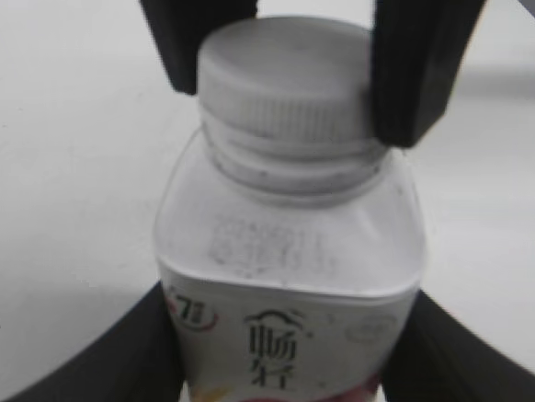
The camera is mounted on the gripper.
| the cap seen at x=288, y=80 separation from fingertips | 6.8 cm |
